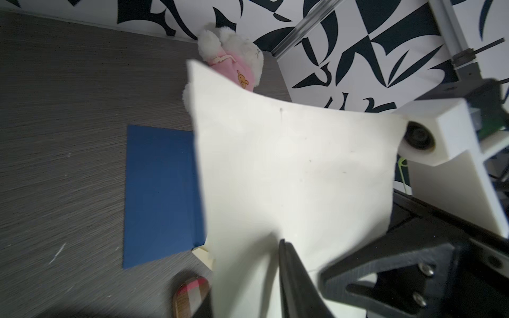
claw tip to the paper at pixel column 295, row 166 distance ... 4.8cm
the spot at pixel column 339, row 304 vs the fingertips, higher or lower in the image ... lower
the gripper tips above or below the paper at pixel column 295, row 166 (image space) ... below
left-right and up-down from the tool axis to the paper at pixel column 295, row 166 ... right by 1.9cm, then up by 4.0cm
